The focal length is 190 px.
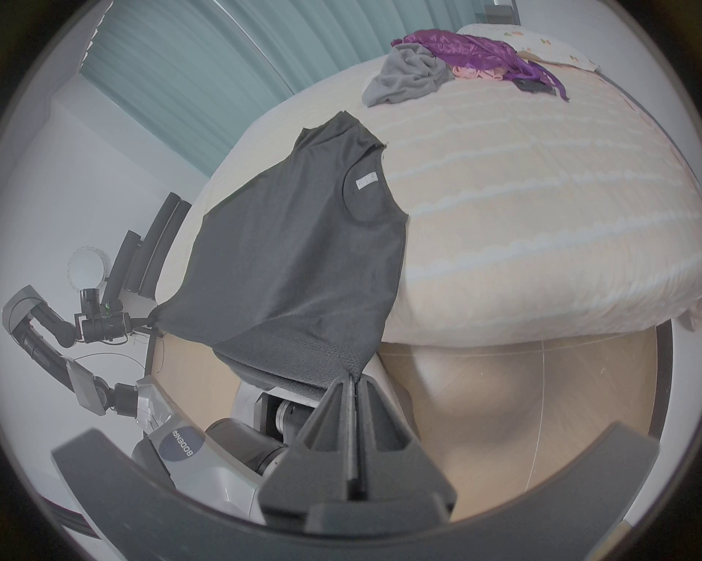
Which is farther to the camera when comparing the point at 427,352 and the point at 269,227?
the point at 427,352

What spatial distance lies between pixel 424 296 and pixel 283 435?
53.8 cm

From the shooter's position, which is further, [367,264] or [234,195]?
[234,195]

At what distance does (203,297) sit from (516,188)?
55.1 centimetres

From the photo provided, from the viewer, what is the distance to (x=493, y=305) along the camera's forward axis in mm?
155

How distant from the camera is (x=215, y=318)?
29.1 centimetres

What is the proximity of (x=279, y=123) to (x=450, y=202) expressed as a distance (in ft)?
2.868

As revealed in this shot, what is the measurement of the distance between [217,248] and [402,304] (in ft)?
1.447

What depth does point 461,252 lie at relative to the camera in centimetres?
16.9

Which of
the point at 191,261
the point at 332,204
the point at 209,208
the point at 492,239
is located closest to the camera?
the point at 492,239

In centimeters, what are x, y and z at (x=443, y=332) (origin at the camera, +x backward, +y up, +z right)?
(-19.9, -5.9, 10.6)

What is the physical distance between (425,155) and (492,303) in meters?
0.222

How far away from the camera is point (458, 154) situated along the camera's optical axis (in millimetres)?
210

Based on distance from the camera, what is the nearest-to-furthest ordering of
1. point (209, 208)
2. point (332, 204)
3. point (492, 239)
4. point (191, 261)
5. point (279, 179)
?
point (492, 239) < point (332, 204) < point (279, 179) < point (191, 261) < point (209, 208)

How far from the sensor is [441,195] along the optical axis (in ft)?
0.660

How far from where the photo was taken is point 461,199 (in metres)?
0.187

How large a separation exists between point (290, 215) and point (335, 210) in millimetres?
97

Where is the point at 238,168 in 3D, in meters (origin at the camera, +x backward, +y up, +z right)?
(-0.612, 0.440, -0.442)

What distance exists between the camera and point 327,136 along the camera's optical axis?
0.371 meters

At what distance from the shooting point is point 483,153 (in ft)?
0.635

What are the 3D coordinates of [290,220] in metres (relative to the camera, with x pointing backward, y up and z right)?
(-0.298, 0.101, -0.100)

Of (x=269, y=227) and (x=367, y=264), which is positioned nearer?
(x=367, y=264)

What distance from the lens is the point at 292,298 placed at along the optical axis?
0.216m
